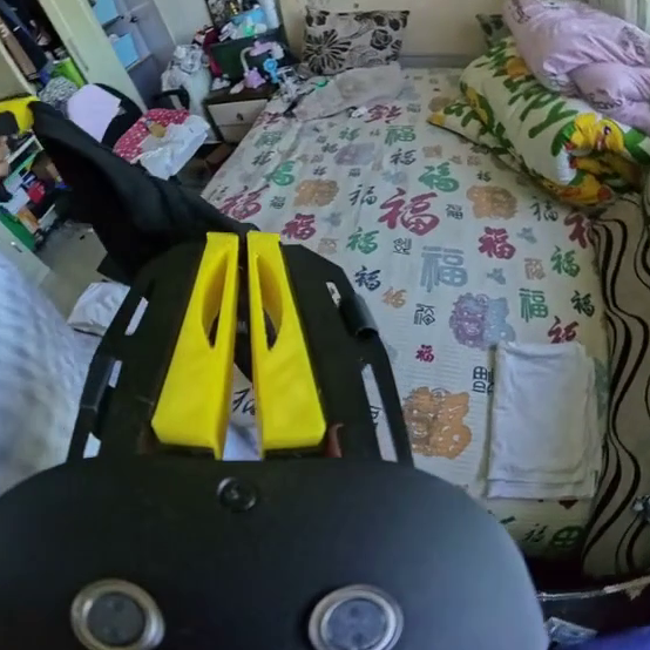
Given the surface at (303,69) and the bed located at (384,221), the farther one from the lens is the surface at (303,69).
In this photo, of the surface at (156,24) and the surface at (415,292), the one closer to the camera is the surface at (415,292).
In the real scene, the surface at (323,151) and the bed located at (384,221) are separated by forty-five centimetres, point to point.
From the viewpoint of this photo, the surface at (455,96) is one hundred fifteen centimetres away.
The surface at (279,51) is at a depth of one hundred forty-one centimetres.
